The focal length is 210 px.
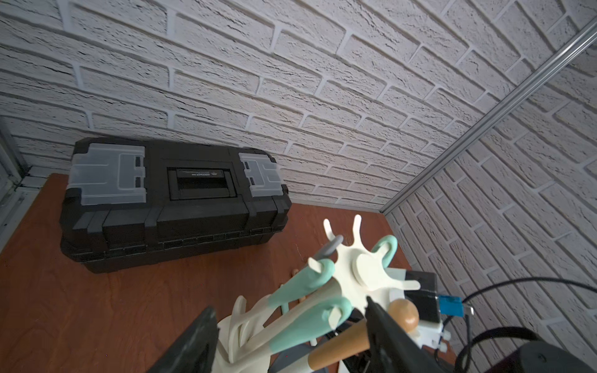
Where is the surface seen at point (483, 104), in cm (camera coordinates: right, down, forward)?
(58.4, -25.5, 64.2)

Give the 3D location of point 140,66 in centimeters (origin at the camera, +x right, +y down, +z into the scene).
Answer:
(-29.3, -22.7, 40.0)

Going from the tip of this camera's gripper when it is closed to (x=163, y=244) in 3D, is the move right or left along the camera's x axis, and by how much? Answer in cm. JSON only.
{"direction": "left", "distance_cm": 24.7}

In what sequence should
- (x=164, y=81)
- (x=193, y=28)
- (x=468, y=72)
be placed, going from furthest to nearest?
(x=468, y=72) → (x=164, y=81) → (x=193, y=28)

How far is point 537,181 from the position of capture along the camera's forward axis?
571 millimetres

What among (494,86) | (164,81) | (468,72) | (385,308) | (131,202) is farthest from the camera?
(494,86)

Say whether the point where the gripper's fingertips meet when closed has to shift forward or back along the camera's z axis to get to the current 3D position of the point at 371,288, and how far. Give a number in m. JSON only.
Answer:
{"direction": "forward", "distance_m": 0.066}

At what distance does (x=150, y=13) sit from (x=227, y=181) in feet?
0.967

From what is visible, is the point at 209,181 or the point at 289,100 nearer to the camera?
the point at 209,181

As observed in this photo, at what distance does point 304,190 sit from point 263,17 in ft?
1.659

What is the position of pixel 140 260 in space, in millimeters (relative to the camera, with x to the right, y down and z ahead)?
(-312, 129, 425)

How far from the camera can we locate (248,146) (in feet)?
1.949

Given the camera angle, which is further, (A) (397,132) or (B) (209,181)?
(A) (397,132)

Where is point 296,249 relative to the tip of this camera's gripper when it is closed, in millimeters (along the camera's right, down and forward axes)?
(7, 113, 543)

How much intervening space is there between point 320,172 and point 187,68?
18.54 inches

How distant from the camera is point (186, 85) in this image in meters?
0.442

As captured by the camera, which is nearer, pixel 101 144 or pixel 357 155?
pixel 101 144

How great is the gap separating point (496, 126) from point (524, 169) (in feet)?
0.496

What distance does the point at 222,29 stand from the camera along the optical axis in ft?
1.256

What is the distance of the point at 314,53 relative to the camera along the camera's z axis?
0.447 m

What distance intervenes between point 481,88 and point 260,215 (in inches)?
27.76

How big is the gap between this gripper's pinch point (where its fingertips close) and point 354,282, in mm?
81

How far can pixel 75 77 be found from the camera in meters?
0.393

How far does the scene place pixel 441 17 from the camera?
0.444 m

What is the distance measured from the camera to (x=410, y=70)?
1.697 ft

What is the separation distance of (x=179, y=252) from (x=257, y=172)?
0.240 meters

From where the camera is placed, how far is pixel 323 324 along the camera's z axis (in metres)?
0.159
